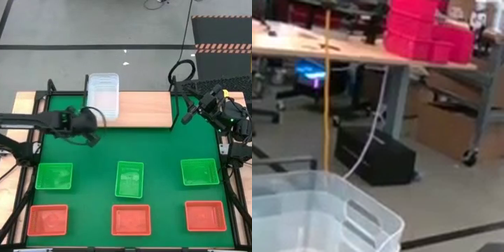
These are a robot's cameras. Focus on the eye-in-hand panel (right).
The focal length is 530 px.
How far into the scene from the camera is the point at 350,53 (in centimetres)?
271.1

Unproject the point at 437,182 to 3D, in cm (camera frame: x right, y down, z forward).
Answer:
(37.4, 35.0, 328.5)

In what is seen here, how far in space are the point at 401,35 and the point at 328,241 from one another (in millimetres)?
2559

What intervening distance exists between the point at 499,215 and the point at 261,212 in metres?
2.599

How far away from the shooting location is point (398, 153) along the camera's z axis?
10.255ft

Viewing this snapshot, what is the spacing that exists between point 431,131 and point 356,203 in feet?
10.865

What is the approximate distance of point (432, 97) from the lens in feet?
12.386

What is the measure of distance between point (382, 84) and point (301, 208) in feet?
10.461

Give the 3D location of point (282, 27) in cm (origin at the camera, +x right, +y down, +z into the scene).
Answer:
(-47.1, -50.9, 299.9)

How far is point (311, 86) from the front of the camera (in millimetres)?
3756

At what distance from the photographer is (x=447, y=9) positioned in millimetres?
3511

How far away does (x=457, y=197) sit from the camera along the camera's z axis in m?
3.121

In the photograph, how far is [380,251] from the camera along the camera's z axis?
1.484ft

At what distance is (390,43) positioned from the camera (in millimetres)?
3058

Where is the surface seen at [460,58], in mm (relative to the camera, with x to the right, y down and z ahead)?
(491, -401, 3135)

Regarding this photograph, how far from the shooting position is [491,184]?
11.174ft

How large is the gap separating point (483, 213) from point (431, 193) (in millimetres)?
340
